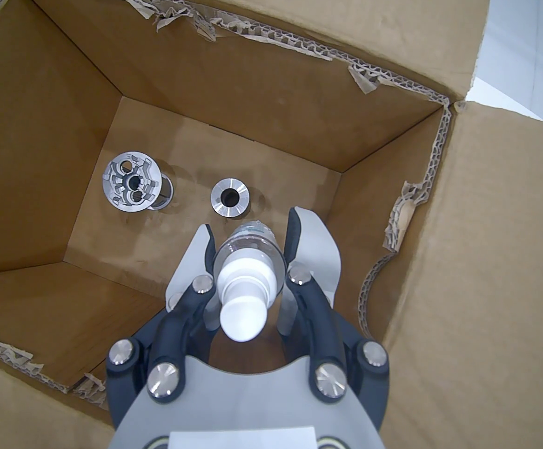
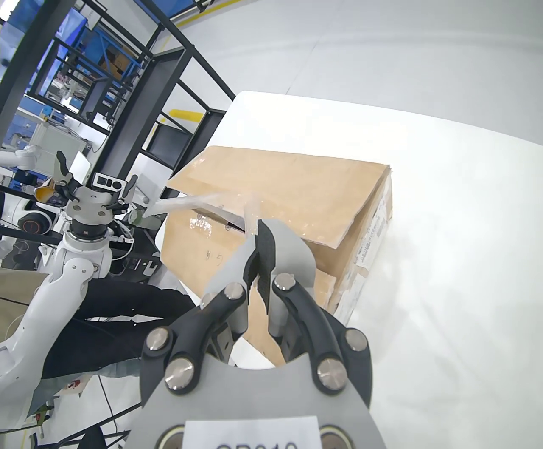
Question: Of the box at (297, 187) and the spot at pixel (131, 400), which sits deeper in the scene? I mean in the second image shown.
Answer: spot at pixel (131, 400)

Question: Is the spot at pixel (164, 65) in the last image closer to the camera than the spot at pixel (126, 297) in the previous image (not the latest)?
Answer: No.

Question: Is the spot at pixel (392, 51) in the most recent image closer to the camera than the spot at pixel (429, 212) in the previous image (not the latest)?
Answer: No.

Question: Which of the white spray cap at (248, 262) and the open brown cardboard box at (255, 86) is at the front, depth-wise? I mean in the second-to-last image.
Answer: white spray cap

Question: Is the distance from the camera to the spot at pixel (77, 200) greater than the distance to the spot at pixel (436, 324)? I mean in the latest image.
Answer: Yes.

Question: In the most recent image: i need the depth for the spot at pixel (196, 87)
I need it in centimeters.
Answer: 198.2

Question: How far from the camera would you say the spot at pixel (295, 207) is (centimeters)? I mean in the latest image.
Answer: 22.4

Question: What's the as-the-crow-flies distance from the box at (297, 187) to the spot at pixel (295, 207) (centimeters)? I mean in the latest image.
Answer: 2.8

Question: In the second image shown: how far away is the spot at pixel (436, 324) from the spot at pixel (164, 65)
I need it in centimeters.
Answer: 110.8

